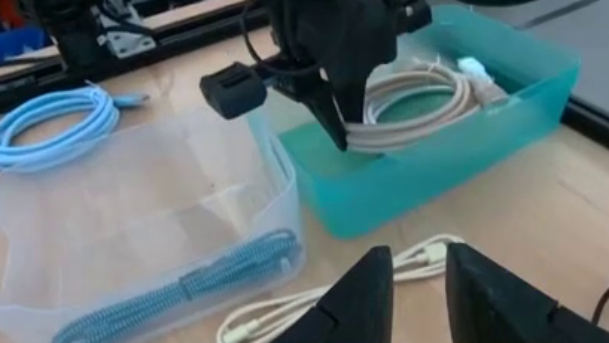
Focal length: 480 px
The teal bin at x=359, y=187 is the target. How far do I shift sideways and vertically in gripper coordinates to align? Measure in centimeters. Left: 1.8 centimeters, then down: 6.5 centimeters
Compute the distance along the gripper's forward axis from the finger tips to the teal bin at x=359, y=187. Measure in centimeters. Approx. 21.5 centimeters
